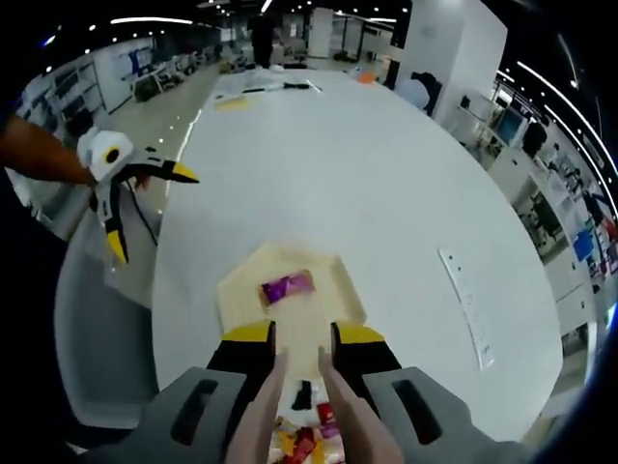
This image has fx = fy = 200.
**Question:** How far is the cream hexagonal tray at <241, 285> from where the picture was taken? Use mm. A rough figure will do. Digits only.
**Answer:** 304

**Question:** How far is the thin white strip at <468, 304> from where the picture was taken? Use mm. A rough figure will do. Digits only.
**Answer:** 308

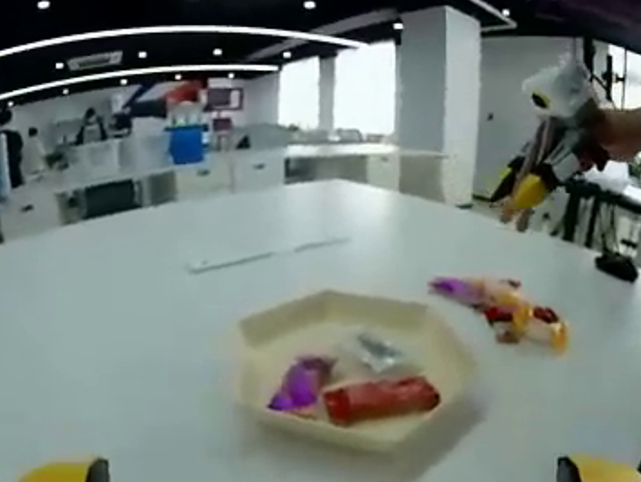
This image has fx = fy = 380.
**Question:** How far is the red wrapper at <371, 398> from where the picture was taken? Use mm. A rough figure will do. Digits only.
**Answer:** 264

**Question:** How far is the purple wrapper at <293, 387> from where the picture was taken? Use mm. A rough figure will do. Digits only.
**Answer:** 274

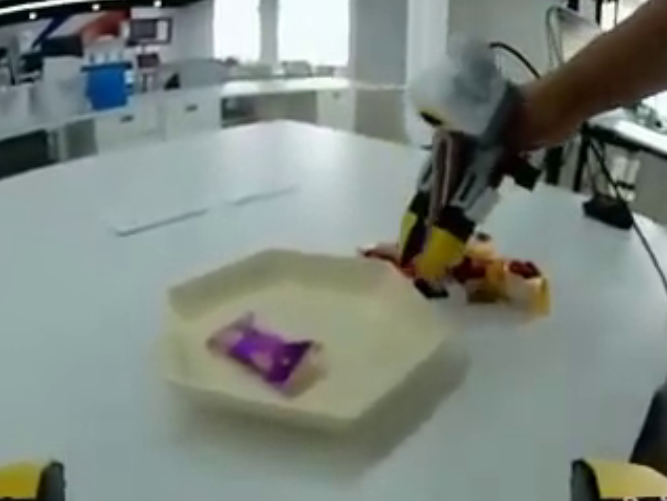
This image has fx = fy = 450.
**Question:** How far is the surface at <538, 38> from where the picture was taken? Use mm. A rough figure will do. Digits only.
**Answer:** 4102

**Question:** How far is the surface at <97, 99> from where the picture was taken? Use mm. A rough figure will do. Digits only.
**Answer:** 2193

